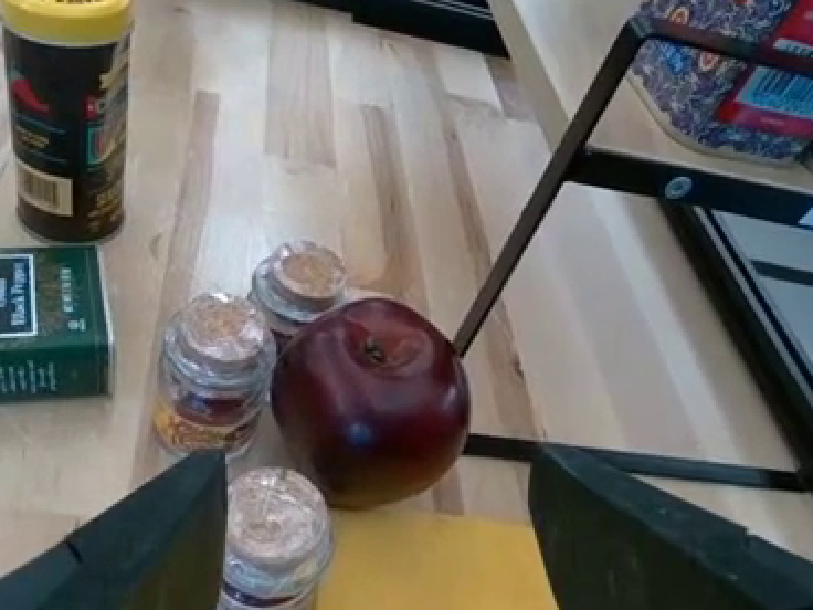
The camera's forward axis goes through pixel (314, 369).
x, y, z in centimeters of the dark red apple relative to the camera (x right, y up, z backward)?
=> (1.8, -1.1, -22.6)
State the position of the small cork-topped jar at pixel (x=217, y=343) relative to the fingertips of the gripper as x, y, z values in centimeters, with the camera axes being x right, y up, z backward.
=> (-4.2, 2.5, -12.9)
